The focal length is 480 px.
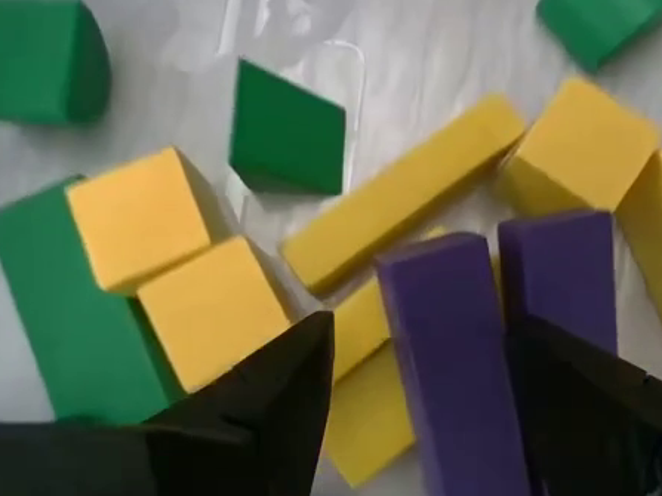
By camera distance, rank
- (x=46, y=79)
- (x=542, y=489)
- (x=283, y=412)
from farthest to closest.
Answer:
(x=46, y=79)
(x=542, y=489)
(x=283, y=412)

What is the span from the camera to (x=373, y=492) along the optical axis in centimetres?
13.8

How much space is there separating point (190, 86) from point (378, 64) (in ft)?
0.21

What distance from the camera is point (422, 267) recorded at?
0.11 metres

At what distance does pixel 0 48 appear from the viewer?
14.6cm

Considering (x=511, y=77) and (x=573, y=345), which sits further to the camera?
(x=511, y=77)

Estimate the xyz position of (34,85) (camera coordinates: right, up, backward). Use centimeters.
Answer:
(-8.5, 4.7, -14.4)

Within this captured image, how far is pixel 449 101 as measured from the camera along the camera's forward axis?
6.18 inches

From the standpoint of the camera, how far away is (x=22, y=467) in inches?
1.46

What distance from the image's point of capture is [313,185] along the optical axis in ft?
0.48

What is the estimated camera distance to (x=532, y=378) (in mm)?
87

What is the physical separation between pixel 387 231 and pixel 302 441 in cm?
6.1

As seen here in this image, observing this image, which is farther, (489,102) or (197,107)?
(197,107)

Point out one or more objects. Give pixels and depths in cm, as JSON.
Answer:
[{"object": "purple bar", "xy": [447, 351], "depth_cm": 11.2}]

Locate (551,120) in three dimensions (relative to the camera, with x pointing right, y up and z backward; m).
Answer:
(0.058, 0.034, -0.123)

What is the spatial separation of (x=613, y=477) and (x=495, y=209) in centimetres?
9.8

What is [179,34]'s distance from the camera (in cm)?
16.6

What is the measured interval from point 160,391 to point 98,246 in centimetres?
4.1
